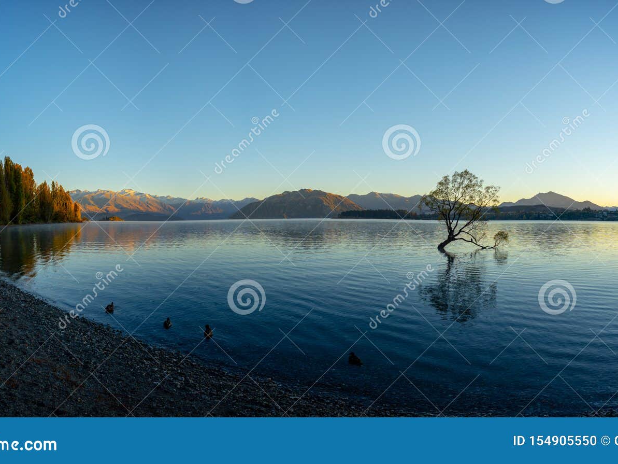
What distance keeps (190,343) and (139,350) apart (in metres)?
2.92

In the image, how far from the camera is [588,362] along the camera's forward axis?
18.7 metres

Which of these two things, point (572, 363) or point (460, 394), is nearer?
point (460, 394)

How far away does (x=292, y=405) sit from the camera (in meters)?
14.0

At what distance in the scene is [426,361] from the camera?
1912 centimetres

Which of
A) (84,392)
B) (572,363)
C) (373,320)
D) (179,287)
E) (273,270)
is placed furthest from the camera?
(273,270)

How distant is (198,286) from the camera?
38118 mm

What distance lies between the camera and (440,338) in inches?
893

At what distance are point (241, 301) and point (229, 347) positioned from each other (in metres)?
10.7

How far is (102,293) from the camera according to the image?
113ft

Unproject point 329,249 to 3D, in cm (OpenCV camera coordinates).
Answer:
(452, 388, 7737)

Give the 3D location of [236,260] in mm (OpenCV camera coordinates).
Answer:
(-12131, 4821, 60284)

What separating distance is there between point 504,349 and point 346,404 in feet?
39.4

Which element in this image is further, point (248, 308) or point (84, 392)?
point (248, 308)

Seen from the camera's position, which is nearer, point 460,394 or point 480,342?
point 460,394

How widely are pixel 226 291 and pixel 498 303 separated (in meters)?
25.9

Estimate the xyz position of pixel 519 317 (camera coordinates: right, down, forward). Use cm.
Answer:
(1650, 666, 2704)

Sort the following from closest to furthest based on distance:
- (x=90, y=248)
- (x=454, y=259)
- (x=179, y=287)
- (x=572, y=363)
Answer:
(x=572, y=363) → (x=179, y=287) → (x=454, y=259) → (x=90, y=248)

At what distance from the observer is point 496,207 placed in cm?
6763

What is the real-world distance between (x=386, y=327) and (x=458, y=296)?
13.2 metres

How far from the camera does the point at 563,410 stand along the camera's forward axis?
14.4 metres

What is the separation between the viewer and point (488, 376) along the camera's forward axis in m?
17.3

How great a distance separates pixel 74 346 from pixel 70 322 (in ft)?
18.4
